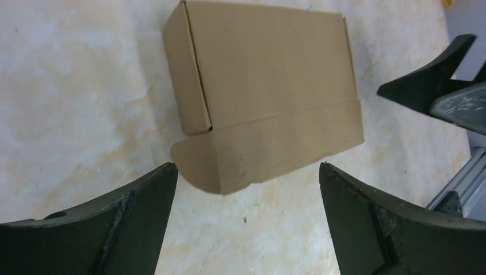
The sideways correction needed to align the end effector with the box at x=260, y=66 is 1.1 cm to the right.
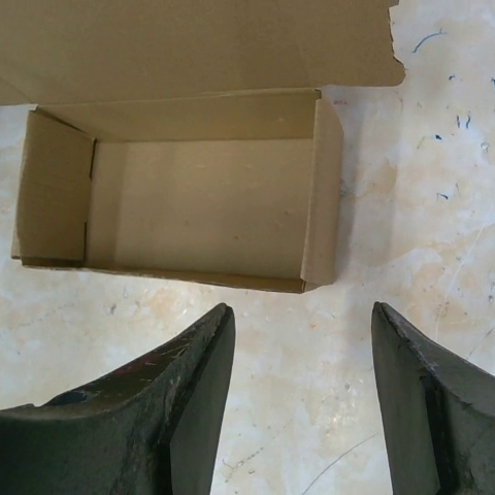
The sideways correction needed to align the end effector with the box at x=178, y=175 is 8.5 cm to the left.
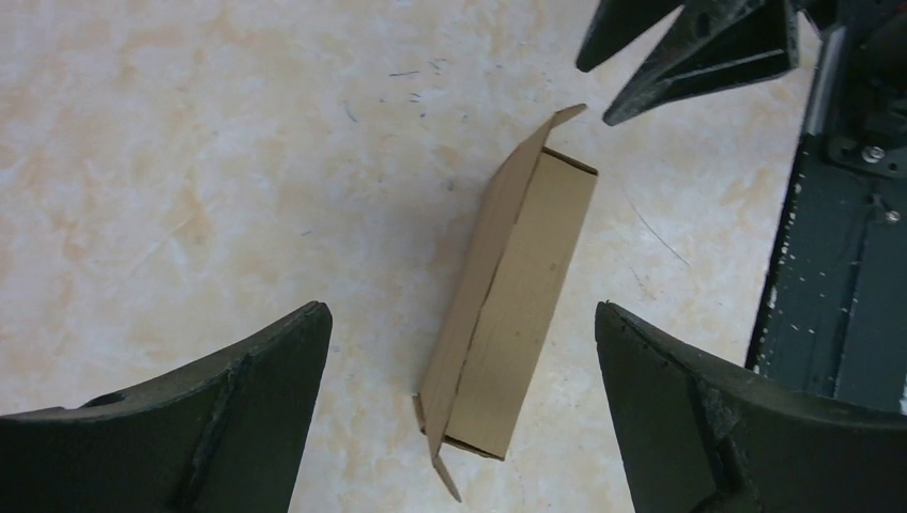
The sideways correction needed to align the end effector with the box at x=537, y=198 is 4.5 cm to the right.
